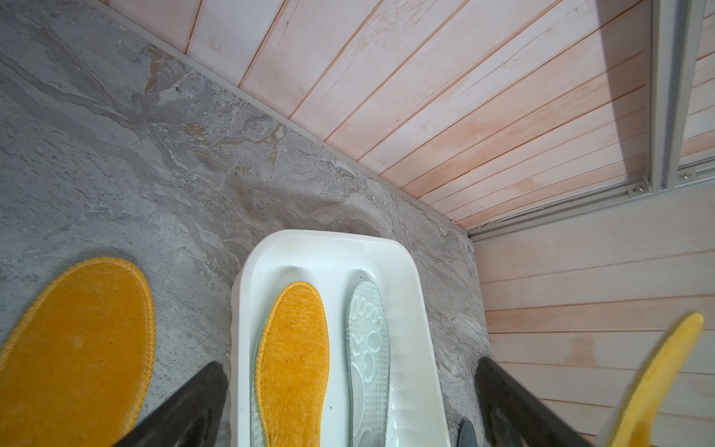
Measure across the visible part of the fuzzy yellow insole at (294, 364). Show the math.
Actual size: about 7.5 cm
Opposite edges: (256, 364), (329, 364)
Size in the image = 329 - 256 = 73 px
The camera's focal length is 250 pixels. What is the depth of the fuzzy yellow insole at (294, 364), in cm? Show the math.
Depth = focal length * actual size / size in the image = 250 * 7.5 / 73 = 25.7 cm
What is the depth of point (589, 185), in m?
0.55
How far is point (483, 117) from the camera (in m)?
0.39
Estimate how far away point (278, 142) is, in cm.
33.2
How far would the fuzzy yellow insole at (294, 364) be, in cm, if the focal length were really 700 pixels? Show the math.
Depth = focal length * actual size / size in the image = 700 * 7.5 / 73 = 71.9 cm
